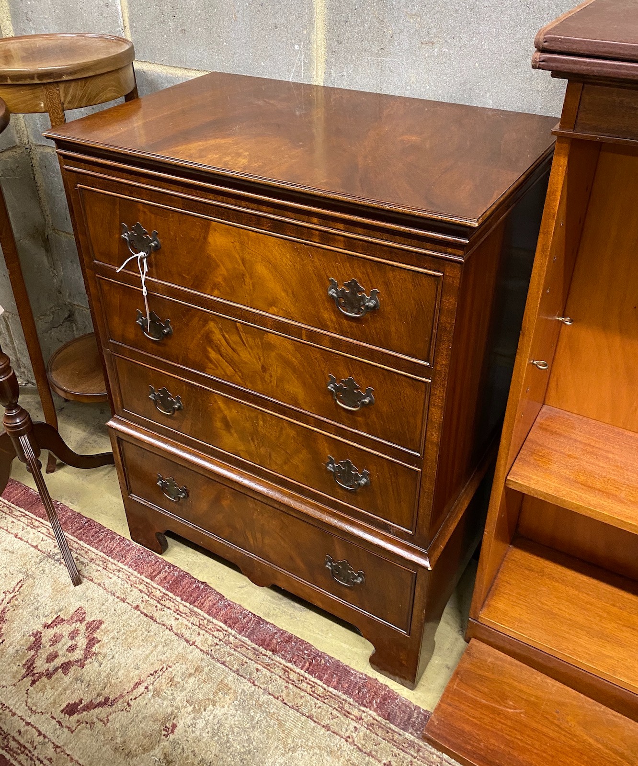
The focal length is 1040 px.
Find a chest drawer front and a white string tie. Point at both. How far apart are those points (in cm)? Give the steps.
Chest drawer front: pixel (271, 274), depth ≈ 139.8 cm
White string tie: pixel (142, 276), depth ≈ 153.1 cm
Difference in the image plane ≈ 19.6 cm
Depth difference = 153.1 − 139.8 = 13.3 cm
Straight-line distance = √(difference in the image plane² + depth difference²) = √(19.6² + 13.3²) = 23.7 cm
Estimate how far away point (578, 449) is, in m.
1.550
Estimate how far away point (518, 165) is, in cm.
134.1
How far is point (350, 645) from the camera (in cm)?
172.5
